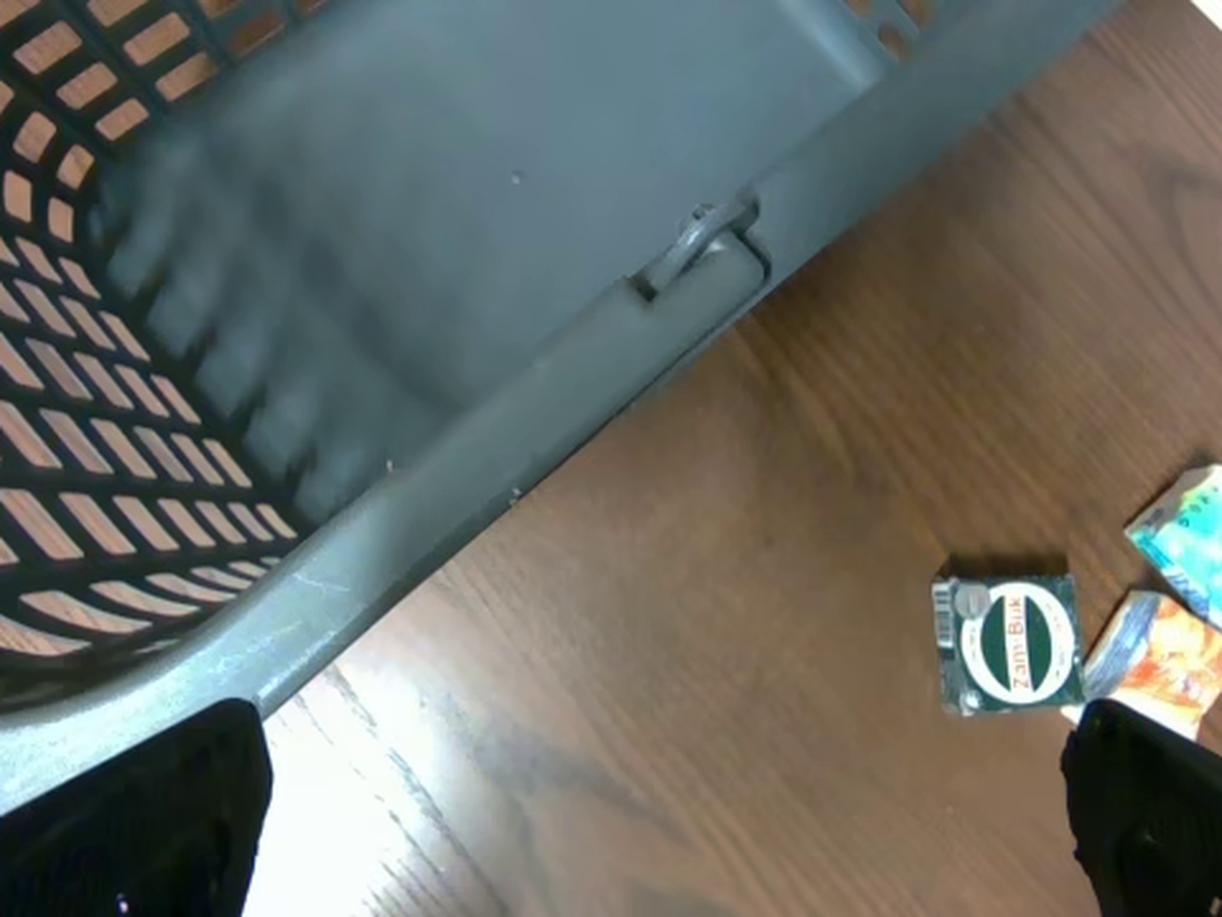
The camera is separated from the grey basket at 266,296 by 391 millimetres.
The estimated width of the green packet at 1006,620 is 66 millimetres.
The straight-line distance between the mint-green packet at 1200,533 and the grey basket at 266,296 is 460 millimetres.
